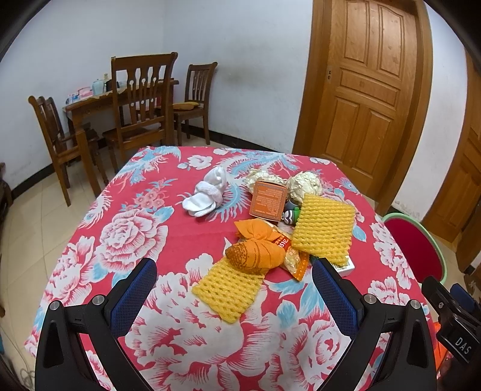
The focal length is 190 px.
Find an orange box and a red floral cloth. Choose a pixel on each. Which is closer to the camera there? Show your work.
Orange box: pixel (269, 196), depth ≈ 24.8 cm
Red floral cloth: pixel (286, 342), depth ≈ 14.3 cm
Comparison: 14.3 < 24.8
Closer to the camera: red floral cloth
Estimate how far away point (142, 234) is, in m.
0.237
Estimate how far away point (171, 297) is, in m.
0.174
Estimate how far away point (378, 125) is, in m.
1.090
